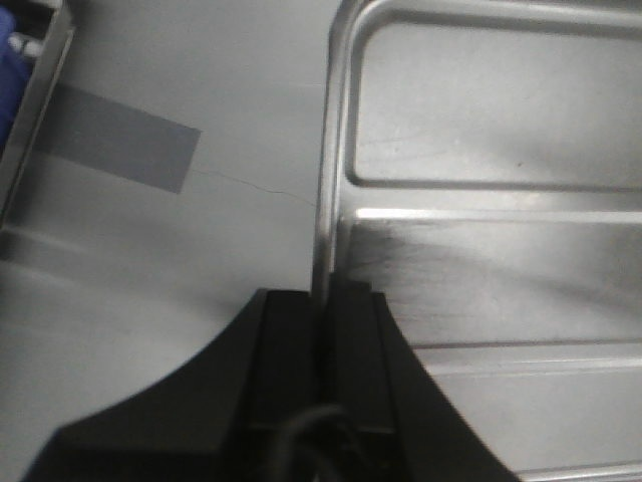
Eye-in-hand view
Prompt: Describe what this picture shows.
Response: A dark, blurry gripper reaches toward the edge of a ridged grey metal panel, with a plain grey surface to its left and a bit of something blue in the upper left corner.

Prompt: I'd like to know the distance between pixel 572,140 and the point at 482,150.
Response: ~28 millimetres.

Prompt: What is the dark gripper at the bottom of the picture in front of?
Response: It is in front of the edge of a grey metal panel with raised ridges.

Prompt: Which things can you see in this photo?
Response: I can see a ridged grey metal panel, a plain grey surface with a darker grey patch, part of a blue object by a metal edge, and a dark gripper.

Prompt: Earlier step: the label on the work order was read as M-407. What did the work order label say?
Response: The work order label said M-407.

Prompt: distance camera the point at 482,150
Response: ~143 millimetres.

